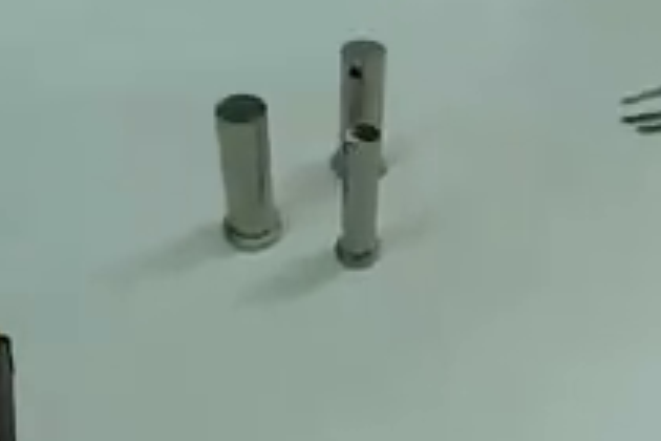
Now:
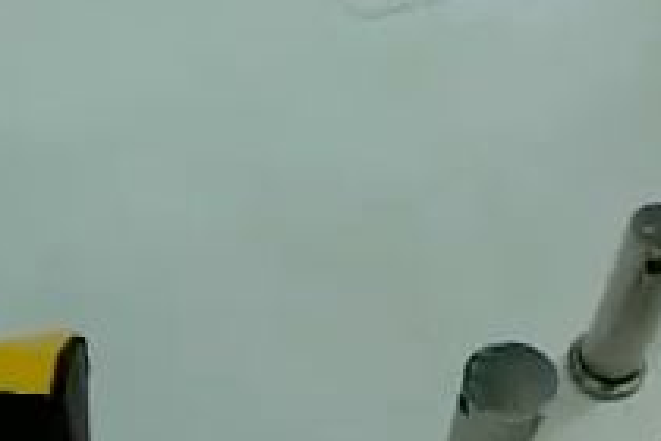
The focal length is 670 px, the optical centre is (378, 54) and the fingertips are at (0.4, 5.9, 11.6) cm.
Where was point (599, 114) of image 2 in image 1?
[406, 20]
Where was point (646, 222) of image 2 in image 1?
[352, 48]
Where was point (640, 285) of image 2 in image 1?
[349, 89]
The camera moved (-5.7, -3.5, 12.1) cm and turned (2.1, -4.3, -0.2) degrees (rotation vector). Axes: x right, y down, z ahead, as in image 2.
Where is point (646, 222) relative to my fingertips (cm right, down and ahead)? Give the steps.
Same point in image 1: (352, 48)
Lens distortion: too large to triangulate
Depth ≈ 15.9 cm
Right of the camera ≈ 6.9 cm
Down from the camera ≈ 4.3 cm
From the fingertips = (right, down, depth) − fingertips = (6.9, 4.3, 15.9) − (0.4, 5.9, 11.6) = (6.5, -1.6, 4.3) cm
Between the fingers? no
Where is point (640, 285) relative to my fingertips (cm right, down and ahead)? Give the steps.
Same point in image 1: (349, 89)
Lens distortion: too large to triangulate
Depth ≈ 15.8 cm
Right of the camera ≈ 6.8 cm
Down from the camera ≈ 6.0 cm
From the fingertips = (right, down, depth) − fingertips = (6.8, 6.0, 15.8) − (0.4, 5.9, 11.6) = (6.4, 0.1, 4.2) cm
Between the fingers? no
